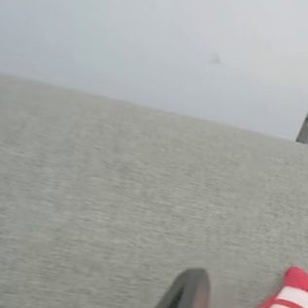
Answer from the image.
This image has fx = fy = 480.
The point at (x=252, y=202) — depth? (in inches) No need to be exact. 13 in
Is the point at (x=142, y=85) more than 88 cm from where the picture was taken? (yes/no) no
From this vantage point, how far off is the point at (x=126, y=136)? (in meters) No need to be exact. 0.34 m
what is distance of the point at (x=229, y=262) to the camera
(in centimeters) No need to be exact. 28 cm
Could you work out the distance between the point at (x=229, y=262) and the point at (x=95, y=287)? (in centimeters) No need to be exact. 8 cm
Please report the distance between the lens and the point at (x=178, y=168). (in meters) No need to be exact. 0.33 m
